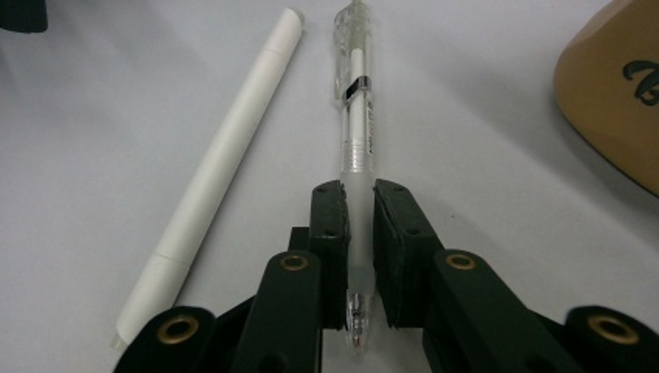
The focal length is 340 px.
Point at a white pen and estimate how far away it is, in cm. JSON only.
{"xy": [226, 156], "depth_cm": 12.1}
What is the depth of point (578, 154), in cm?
11.7
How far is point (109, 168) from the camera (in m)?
0.136
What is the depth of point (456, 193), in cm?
11.6
